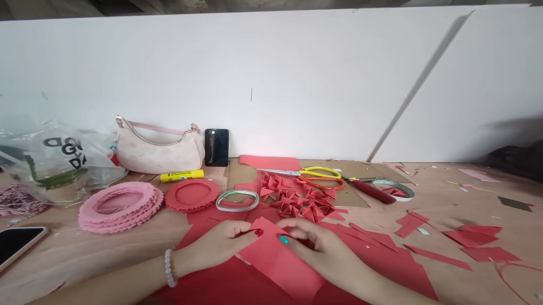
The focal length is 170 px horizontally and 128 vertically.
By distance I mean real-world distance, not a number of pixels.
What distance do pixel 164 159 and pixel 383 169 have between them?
0.686 meters

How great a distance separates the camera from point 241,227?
0.254 m

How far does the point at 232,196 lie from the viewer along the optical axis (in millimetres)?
394

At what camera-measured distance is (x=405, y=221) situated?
0.405 m

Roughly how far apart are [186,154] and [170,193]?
5.48 inches

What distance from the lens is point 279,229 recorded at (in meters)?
0.264

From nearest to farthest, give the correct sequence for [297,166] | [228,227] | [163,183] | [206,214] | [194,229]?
[228,227]
[194,229]
[206,214]
[163,183]
[297,166]

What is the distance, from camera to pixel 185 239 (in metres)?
0.268

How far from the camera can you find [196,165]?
44.2 cm

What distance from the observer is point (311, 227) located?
0.820ft

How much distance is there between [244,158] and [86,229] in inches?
16.96

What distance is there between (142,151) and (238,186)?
299 mm

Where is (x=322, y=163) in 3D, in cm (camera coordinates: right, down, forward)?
(16.3, 4.9, 60.4)

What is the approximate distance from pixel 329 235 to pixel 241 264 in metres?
0.140

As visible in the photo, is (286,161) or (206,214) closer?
(206,214)

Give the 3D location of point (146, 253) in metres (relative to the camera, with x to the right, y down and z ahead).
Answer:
(-0.200, 0.220, 0.235)

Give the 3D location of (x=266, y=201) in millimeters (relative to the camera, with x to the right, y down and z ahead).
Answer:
(-14, 149, 388)

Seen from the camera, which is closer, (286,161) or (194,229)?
(194,229)

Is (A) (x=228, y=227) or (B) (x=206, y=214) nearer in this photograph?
(A) (x=228, y=227)

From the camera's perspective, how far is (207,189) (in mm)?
392

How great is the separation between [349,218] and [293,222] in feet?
0.575

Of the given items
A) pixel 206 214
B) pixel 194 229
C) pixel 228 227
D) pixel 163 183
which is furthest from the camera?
pixel 163 183

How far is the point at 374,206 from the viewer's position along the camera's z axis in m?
0.435
